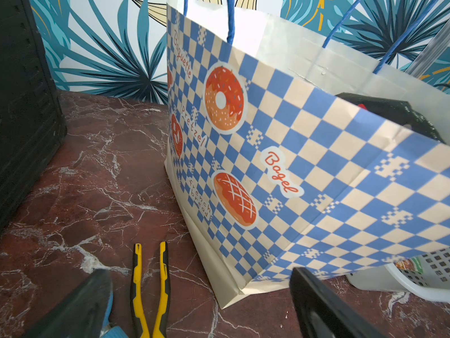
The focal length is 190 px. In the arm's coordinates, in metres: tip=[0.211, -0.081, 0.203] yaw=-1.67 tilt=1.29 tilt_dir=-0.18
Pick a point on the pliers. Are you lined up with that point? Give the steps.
Pliers: at (137, 311)
Where the gripper would land if lowered straight down: (159, 336)
Gap right in the image ≈ -0.031 m
Gap up in the image ≈ 0.019 m
Image right, in the arm's axes = (cos(yaw), sin(yaw)) = (cos(-1.67), sin(-1.67)) = (-0.099, -0.995)
Image up, in the arm's axes = (-sin(yaw), cos(yaw)) = (0.995, -0.099)
Move = gap right * image right + gap up * image up = -0.031 * (-0.099, -0.995) + 0.019 * (0.995, -0.099) = (0.022, 0.029) m
New position = tip + move = (0.211, -0.081) + (0.022, 0.029) = (0.233, -0.052) m
Length of the move = sqrt(0.022^2 + 0.029^2) = 0.036 m
Lined up (within 0.02 m)? 0.036 >= 0.02, so no
